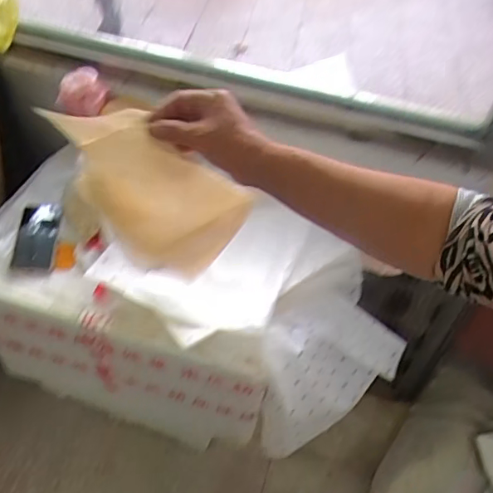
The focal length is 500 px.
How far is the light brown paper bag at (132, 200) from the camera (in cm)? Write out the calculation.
Edge pixels: (34, 108), (220, 252)
Actual size ~ 30.9 cm
Size in the image = sqrt((220 - 34)**2 + (252 - 108)**2) = 235 px
Depth = focal length * actual size / size in the image = 500 * 30.9 / 235 = 65.7 cm
